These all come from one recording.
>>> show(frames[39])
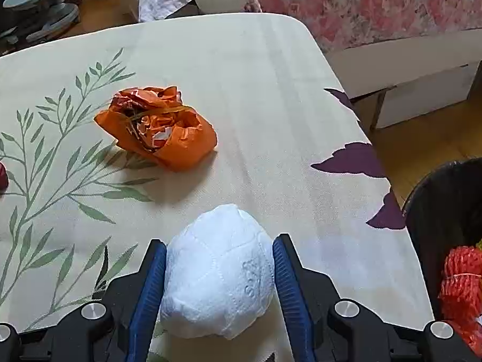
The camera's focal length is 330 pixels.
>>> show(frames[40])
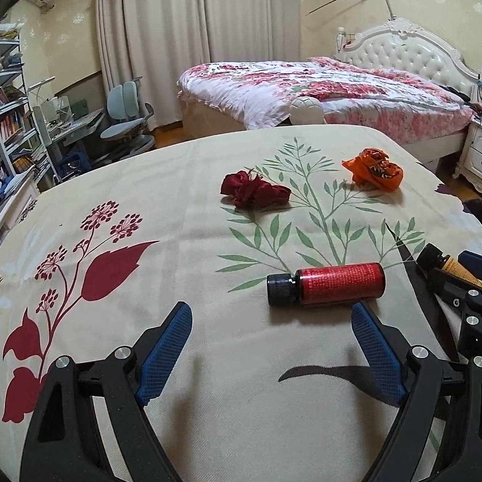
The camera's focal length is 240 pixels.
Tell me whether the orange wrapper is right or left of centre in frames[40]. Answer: right
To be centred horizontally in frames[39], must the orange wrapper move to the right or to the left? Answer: right
